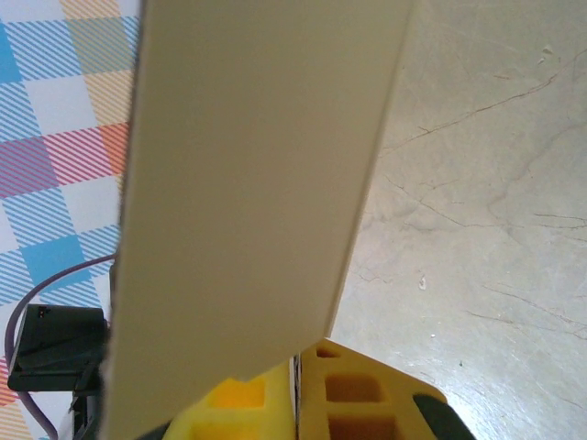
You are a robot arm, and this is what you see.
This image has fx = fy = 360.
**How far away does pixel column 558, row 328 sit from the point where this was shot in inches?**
Approx. 5.9in

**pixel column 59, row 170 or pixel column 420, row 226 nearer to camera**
Pixel column 420, row 226

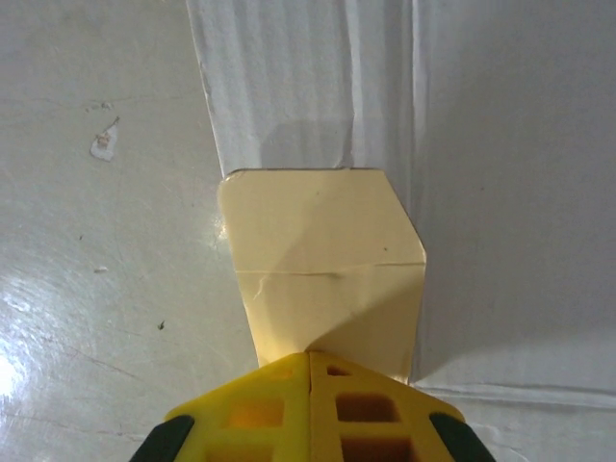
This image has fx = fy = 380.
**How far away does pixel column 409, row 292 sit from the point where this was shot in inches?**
Approx. 3.2in

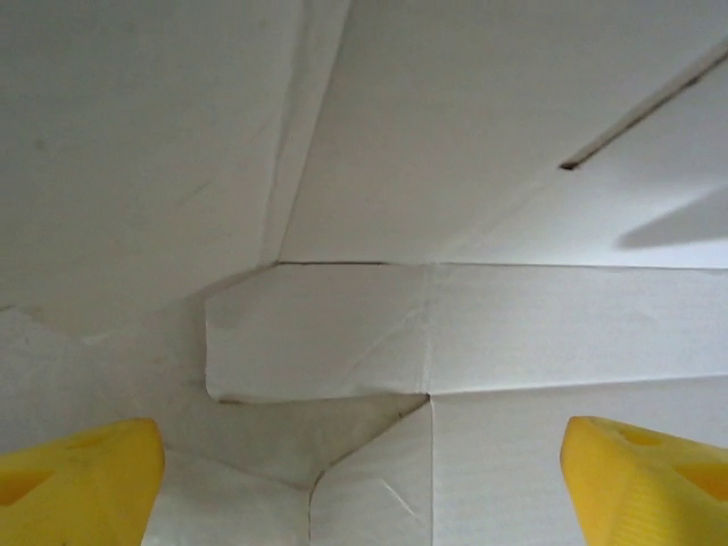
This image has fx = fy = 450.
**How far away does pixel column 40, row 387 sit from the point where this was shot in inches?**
Approx. 4.0in

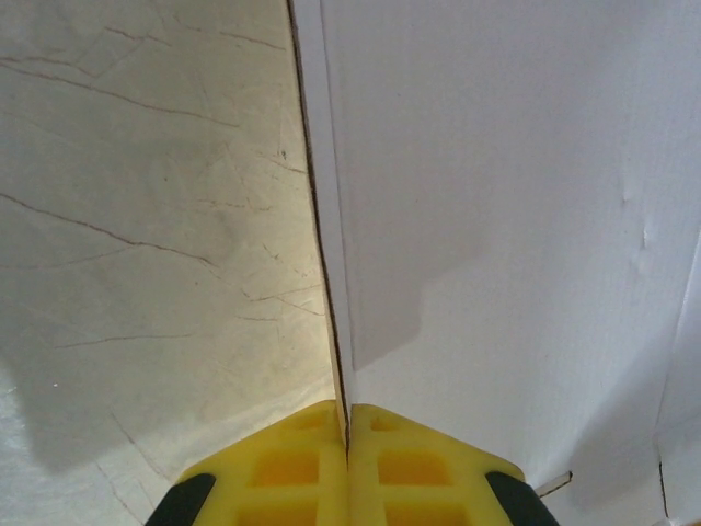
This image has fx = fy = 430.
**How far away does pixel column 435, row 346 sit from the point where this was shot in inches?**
Approx. 4.6in

